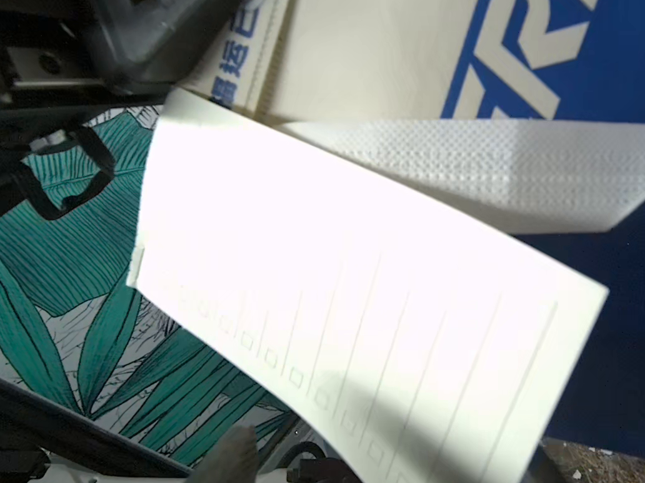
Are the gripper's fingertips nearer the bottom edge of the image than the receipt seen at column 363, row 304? yes
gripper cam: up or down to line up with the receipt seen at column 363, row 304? up
